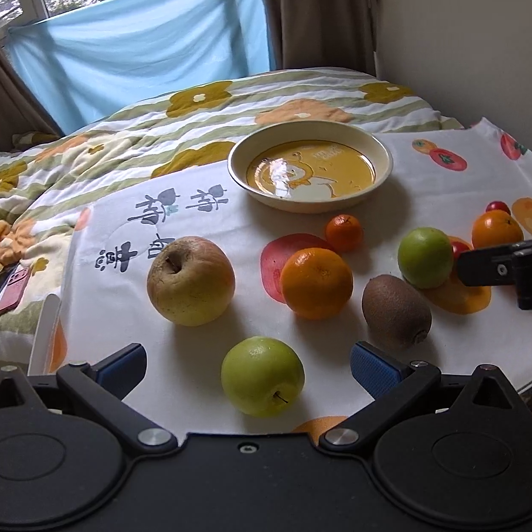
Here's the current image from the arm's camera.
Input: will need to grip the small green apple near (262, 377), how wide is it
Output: 5.3 cm
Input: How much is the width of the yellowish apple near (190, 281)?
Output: 7.1 cm
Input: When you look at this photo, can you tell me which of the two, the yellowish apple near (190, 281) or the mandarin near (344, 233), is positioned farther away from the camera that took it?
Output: The mandarin
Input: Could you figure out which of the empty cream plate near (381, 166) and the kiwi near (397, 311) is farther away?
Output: The empty cream plate
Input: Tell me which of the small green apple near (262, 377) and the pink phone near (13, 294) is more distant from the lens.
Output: The pink phone
